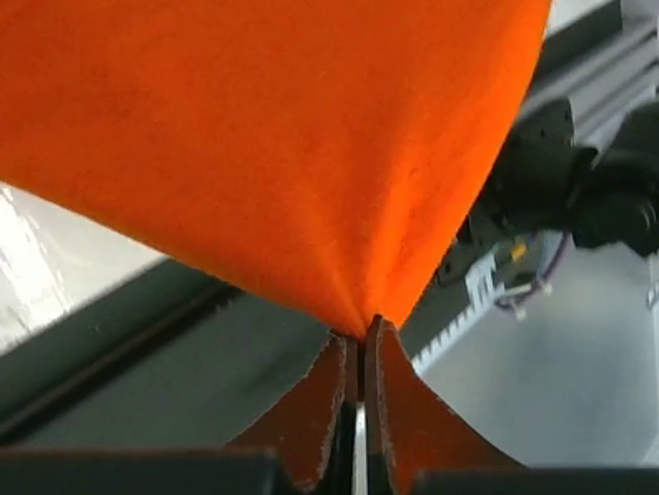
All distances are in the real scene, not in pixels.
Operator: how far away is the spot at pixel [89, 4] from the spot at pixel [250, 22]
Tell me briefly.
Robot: Somewhere around 49 millimetres.
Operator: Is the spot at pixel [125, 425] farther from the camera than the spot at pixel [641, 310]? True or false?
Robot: false
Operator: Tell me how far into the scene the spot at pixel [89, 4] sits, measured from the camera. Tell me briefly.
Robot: Roughly 195 millimetres.
